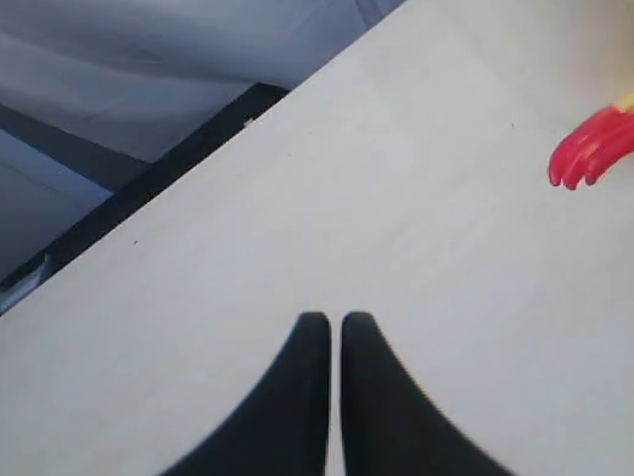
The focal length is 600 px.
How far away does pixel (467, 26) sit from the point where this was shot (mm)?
374
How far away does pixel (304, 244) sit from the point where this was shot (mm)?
412
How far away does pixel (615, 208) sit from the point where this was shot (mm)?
308
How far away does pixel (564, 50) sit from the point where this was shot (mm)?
264
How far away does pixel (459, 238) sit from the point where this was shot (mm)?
350
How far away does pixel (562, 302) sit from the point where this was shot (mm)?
302
